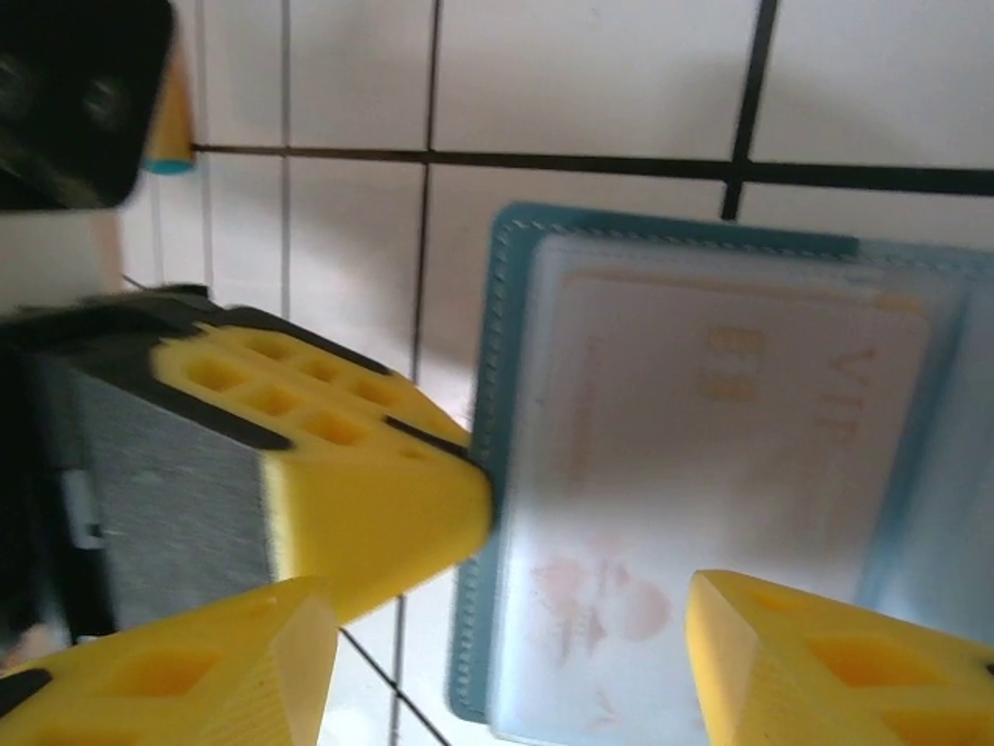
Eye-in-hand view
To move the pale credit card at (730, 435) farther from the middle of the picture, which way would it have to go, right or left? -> Right
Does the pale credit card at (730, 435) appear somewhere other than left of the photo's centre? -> Yes
